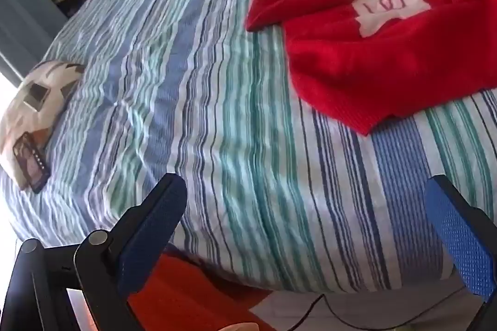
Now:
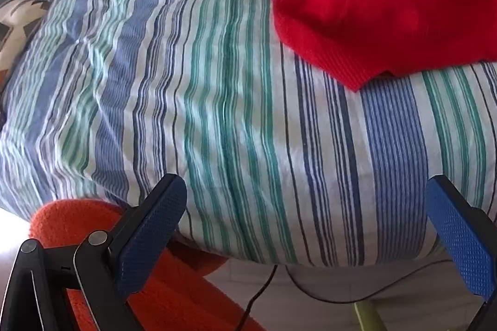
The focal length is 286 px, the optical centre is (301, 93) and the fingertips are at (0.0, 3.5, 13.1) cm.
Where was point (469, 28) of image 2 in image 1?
[466, 60]
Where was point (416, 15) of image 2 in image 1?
[416, 57]
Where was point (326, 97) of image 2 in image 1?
[341, 143]
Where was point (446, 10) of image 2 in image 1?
[443, 47]
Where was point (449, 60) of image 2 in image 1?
[449, 94]
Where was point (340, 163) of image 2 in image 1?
[357, 198]
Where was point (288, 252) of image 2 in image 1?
[319, 280]
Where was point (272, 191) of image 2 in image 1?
[301, 228]
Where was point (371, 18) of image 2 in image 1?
[375, 66]
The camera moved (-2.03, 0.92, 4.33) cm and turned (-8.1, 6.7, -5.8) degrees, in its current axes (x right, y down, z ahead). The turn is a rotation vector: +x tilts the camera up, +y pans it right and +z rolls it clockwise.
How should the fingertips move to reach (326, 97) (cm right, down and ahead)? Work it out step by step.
Match in image 1: (341, 143)
Lens distortion: small
Corrected for the turn = (341, 143) rotated by (8.1, -6.7, 5.8) degrees = (304, 104)
Shift in x = 304 − 326 = -22 px
Pixels from centre = 304 − 301 = 3 px
Depth = (focal length × move right − pixels from centre × move ahead) ÷ shift = (286 × (-2.03) − 3 × 4.33) ÷ (-22) = (-580.58 − 12.99) ÷ (-22) = -593.57 ÷ (-22) = 27.0 cm
Right of the camera = (x − centre x) × depth ÷ focal length = (326 − 301) × 27.0 ÷ 286 = 2.4 cm
Down from the camera = (y − centre y) × depth ÷ focal length = (97 − 93) × 27.0 ÷ 286 = 0.4 cm
From the fingertips = (right, down, depth) − fingertips = (2.4, 0.4, 27.0) − (0.0, 3.5, 13.1) = (2.4, -3.1, 13.9) cm
Between the fingers? no
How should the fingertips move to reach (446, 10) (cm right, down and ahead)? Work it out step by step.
Match in image 1: (443, 47)
Lens distortion: too large to triangulate
Estimated depth ≈ 28.7 cm
Right of the camera ≈ 16.5 cm
Down from the camera ≈ -9.5 cm
From the fingertips = (right, down, depth) − fingertips = (16.5, -9.5, 28.7) − (0.0, 3.5, 13.1) = (16.5, -13.0, 15.6) cm
Between the fingers? no
